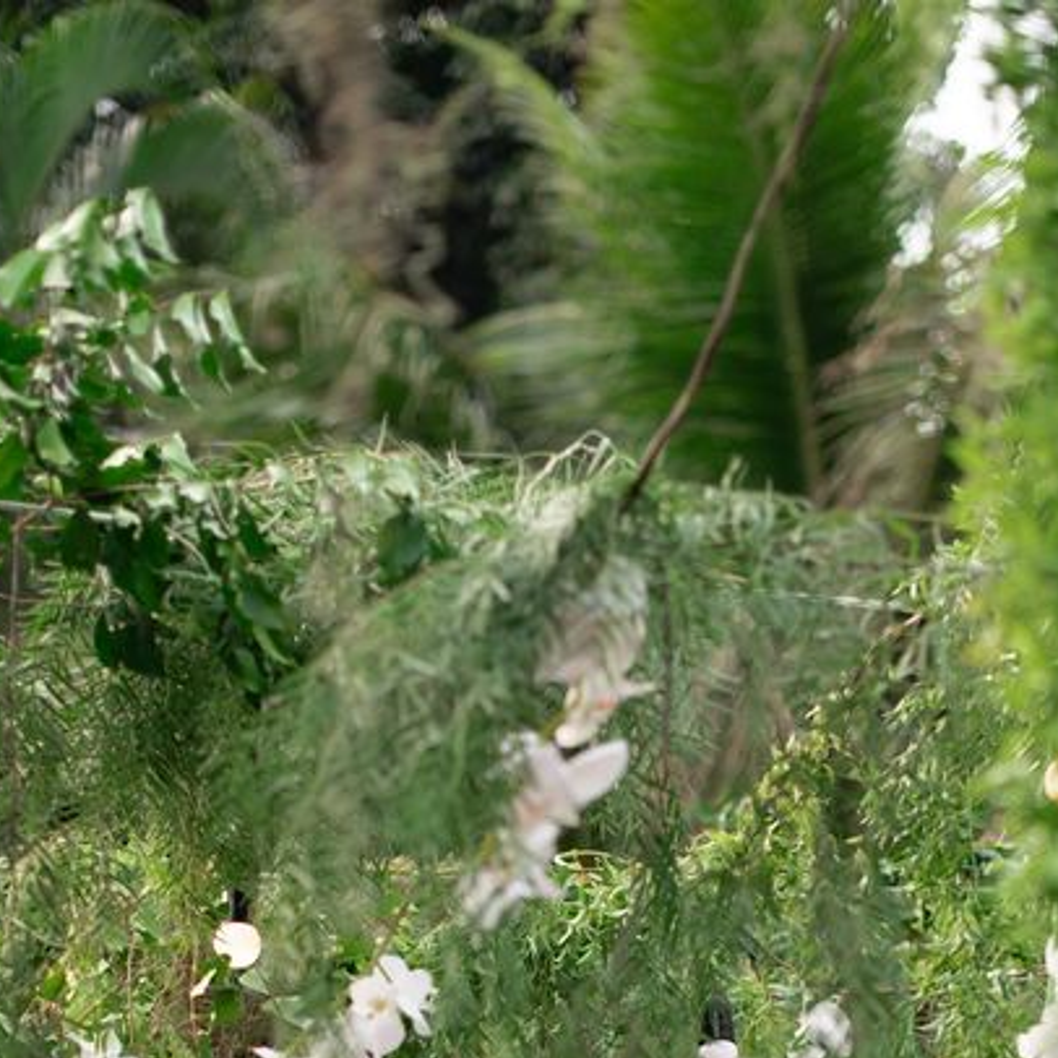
How long is the floral garland seen at (x=558, y=757) at its longest point? No need to be exact. 0.3 metres.
